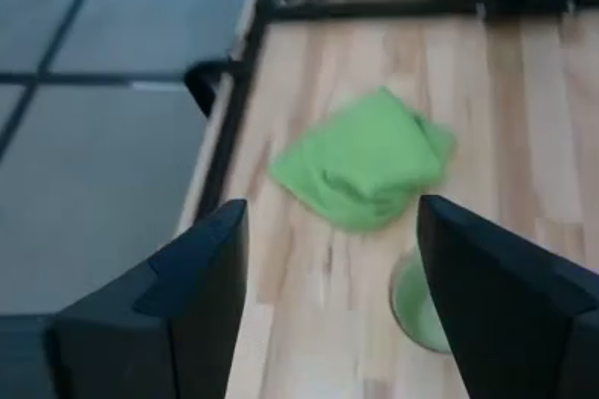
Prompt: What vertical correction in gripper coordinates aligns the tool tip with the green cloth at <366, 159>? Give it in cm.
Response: Down 15.8 centimeters

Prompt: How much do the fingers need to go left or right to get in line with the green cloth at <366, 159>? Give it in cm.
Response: Right 7.8 centimeters

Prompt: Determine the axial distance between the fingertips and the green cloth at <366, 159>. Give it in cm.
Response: Approximately 40.7 centimeters

